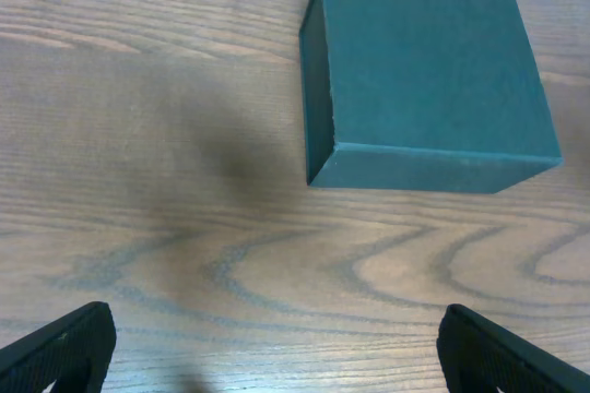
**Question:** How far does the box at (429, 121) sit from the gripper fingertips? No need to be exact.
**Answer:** roughly 24 cm

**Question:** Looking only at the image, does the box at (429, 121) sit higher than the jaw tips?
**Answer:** yes

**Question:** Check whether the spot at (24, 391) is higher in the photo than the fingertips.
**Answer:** no

